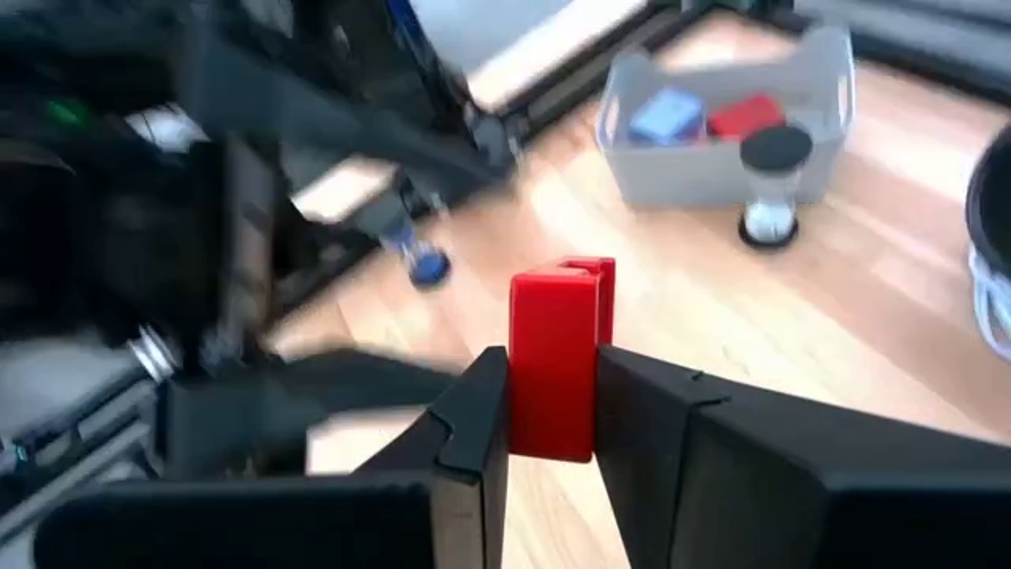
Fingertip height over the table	29.3 cm
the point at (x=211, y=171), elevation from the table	32.4 cm
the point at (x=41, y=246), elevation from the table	33.4 cm
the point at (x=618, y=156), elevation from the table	7.2 cm
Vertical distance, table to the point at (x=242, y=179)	31.7 cm
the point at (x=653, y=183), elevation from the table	3.4 cm
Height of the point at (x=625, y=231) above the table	0.0 cm
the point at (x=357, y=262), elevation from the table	0.0 cm
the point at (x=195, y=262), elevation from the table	31.0 cm
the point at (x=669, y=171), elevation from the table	4.9 cm
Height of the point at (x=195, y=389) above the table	29.8 cm
